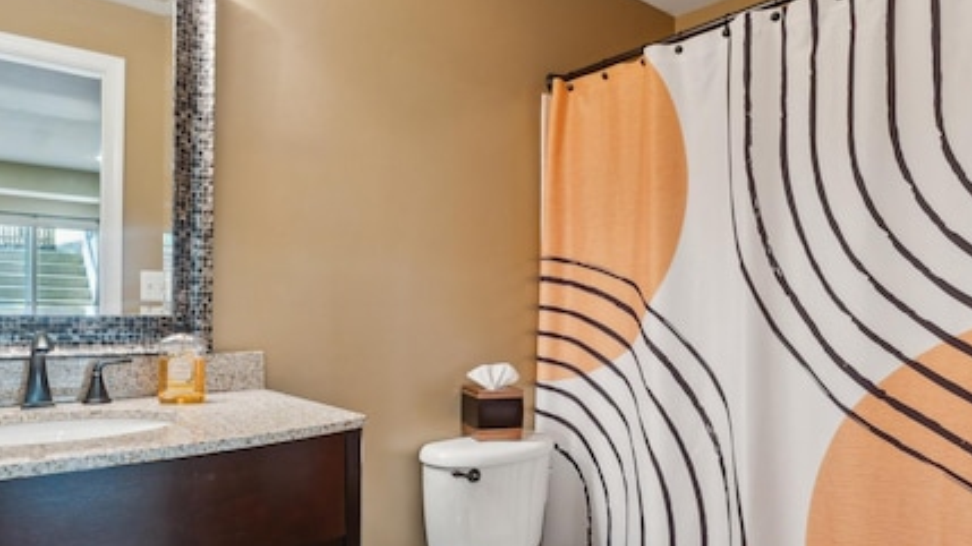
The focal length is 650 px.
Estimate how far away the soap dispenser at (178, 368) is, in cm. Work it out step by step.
Endpoints: (181, 332), (181, 404)
True span ~ 15.9 cm
Span in the image = 404 - 332 = 72 px
Distance from the camera = focal length * true span / span in the image = 650 * 15.9 / 72 = 143.5 cm
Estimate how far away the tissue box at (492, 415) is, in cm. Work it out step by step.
Endpoints: (459, 411), (525, 411)
True span ~ 20.5 cm
Span in the image = 525 - 459 = 66 px
Distance from the camera = focal length * true span / span in the image = 650 * 20.5 / 66 = 201.9 cm
